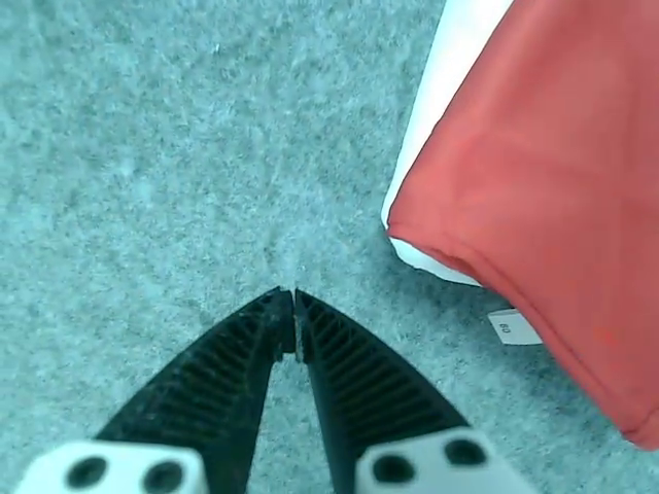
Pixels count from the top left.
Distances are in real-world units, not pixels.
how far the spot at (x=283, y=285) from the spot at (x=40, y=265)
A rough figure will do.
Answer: 9 centimetres.
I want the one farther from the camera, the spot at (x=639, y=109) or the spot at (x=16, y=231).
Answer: The spot at (x=16, y=231).
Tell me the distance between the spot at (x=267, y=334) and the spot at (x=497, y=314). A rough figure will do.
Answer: 9 centimetres.
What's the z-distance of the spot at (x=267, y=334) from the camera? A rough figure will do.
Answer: 12 centimetres.
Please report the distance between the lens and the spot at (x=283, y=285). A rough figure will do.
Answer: 18 centimetres.
